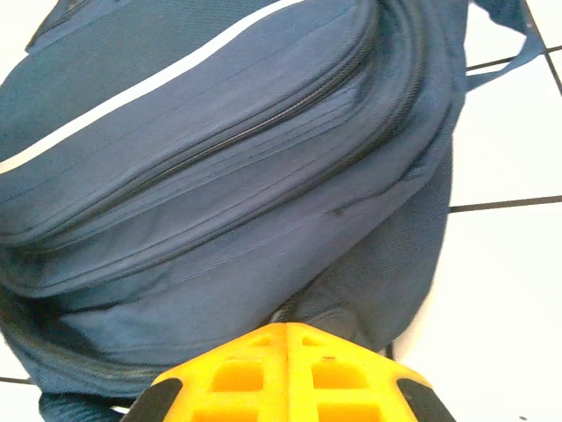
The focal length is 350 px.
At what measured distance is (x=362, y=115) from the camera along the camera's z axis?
0.431 ft

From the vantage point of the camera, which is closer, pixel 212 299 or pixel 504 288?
pixel 212 299

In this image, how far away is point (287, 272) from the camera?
0.122 m

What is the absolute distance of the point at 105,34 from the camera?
0.706 ft

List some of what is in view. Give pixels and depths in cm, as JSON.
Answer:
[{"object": "backpack", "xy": [219, 176], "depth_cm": 14.2}]

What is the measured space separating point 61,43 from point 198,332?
223 mm

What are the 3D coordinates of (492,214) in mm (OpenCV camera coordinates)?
(106, 0, 172)

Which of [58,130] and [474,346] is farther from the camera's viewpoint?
[58,130]

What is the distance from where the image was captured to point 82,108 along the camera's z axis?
0.188m

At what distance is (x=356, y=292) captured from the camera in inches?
5.36

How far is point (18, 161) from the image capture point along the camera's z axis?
193 millimetres

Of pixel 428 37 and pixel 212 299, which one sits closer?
pixel 212 299

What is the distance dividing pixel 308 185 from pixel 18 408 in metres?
0.248

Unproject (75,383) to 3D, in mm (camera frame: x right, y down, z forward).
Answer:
(-86, 71, 144)

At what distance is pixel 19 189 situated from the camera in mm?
181

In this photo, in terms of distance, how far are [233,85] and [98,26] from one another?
14.2 cm

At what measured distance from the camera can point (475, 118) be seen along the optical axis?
20.1cm
